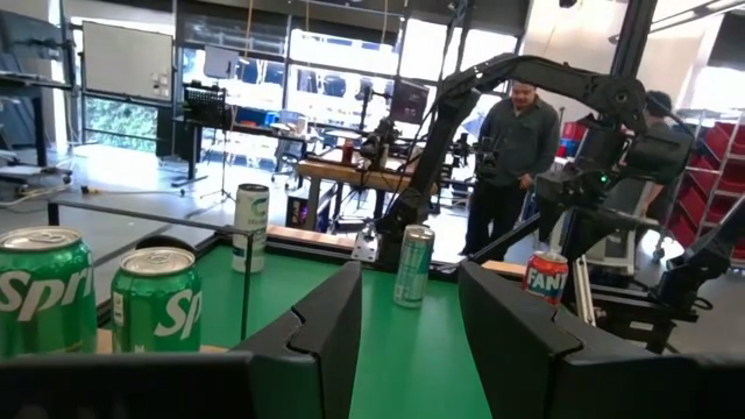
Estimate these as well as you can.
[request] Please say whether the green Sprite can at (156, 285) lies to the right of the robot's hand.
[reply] no
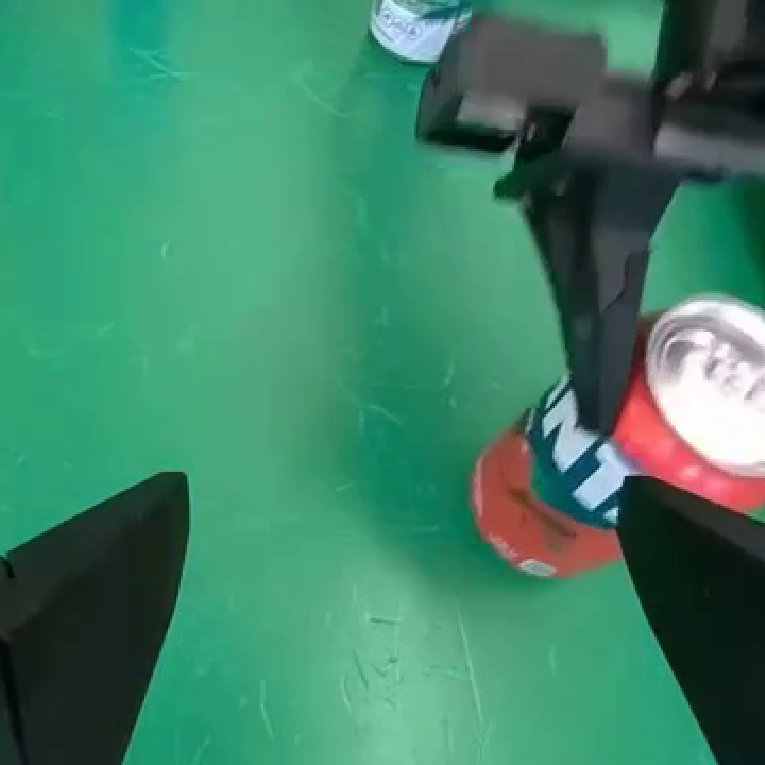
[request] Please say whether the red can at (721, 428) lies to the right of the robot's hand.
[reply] yes
